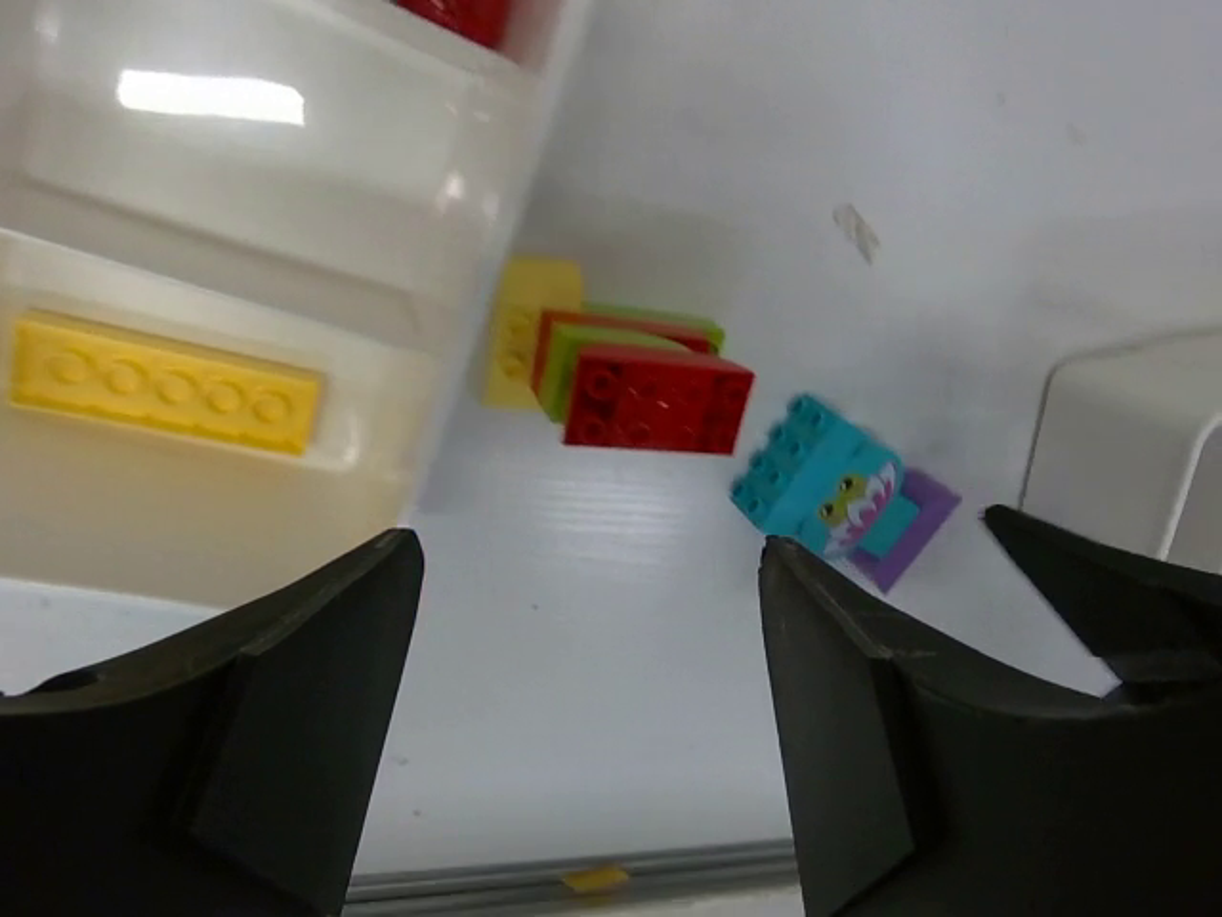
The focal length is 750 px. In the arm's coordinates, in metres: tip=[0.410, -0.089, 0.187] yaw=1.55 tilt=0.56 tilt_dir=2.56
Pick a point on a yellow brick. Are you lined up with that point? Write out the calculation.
Yellow brick: at (83, 367)
Spot straight below the gripper: (462, 342)
Gap right in the picture ≈ -0.129 m
Gap up in the picture ≈ 0.003 m
Picture right, in the arm's axes = (cos(yaw), sin(yaw)) = (cos(1.55), sin(1.55)) = (0.021, 1.000)
Picture up, in the arm's axes = (-sin(yaw), cos(yaw)) = (-1.000, 0.021)
Move = gap right × picture right + gap up × picture up = -0.129 × (0.021, 1.000) + 0.003 × (-1.000, 0.021) = (-0.006, -0.129) m
New position = tip + move = (0.410, -0.089) + (-0.006, -0.129) = (0.404, -0.218) m
Length of the move = √((-0.006)² + (-0.129)²) = 0.129 m
Lined up (within 0.02 m)? 0.129 ≥ 0.02, so no
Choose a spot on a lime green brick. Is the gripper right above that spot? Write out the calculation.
Lime green brick: at (569, 339)
Spot straight below the gripper: (462, 342)
Gap right in the picture ≈ 0.030 m
Gap up in the picture ≈ 0.012 m
Picture right, in the arm's axes = (cos(yaw), sin(yaw)) = (cos(1.55), sin(1.55)) = (0.021, 1.000)
Picture up, in the arm's axes = (-sin(yaw), cos(yaw)) = (-1.000, 0.021)
Move = gap right × picture right + gap up × picture up = 0.030 × (0.021, 1.000) + 0.012 × (-1.000, 0.021) = (-0.011, 0.030) m
New position = tip + move = (0.410, -0.089) + (-0.011, 0.030) = (0.399, -0.059) m
Length of the move = √((-0.011)² + 0.030²) = 0.032 m
Lined up (within 0.02 m)? 0.032 ≥ 0.02, so no
